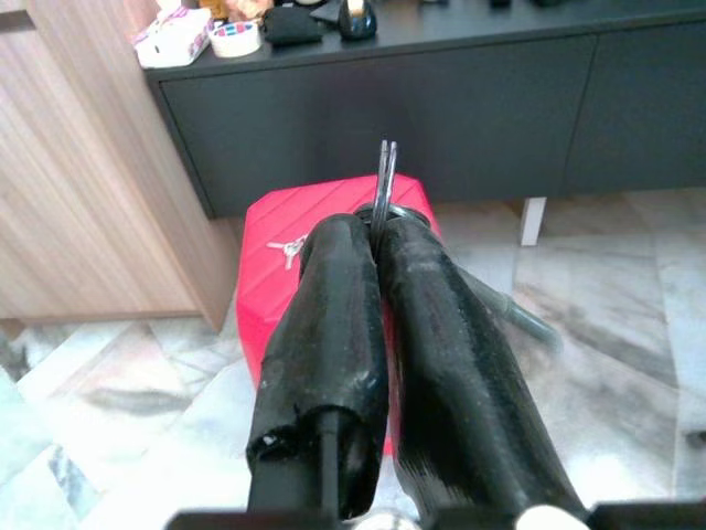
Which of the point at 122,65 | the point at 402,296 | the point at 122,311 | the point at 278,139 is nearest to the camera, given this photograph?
the point at 402,296

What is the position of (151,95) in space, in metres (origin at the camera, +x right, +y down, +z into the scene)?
(-0.355, -0.295, 0.791)

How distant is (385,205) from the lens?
0.290ft

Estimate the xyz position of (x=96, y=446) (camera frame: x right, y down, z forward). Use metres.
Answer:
(-0.490, 0.362, 0.855)

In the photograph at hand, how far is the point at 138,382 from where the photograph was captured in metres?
0.95

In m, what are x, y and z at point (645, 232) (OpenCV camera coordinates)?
(0.714, -0.066, 1.054)

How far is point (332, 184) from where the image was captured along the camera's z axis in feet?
2.12

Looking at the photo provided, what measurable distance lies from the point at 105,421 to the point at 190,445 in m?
0.20

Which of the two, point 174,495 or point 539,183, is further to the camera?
point 539,183

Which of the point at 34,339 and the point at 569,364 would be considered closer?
the point at 569,364

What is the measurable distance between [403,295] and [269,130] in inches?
32.04

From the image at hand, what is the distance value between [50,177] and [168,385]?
464 mm

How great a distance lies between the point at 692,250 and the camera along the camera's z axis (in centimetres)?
100.0

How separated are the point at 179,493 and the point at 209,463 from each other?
0.213 feet

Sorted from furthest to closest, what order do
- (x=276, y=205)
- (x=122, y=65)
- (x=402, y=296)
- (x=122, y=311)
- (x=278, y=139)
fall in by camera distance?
(x=122, y=311) → (x=278, y=139) → (x=122, y=65) → (x=276, y=205) → (x=402, y=296)

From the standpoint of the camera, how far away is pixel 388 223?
0.288 feet

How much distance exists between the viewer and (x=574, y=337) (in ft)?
2.92

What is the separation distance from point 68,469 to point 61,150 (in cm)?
58.7

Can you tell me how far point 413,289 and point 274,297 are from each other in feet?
1.45

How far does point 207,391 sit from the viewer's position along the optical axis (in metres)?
0.91

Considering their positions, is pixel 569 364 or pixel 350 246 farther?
pixel 569 364

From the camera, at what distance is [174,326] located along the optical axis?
3.436ft

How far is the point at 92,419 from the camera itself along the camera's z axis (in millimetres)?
899
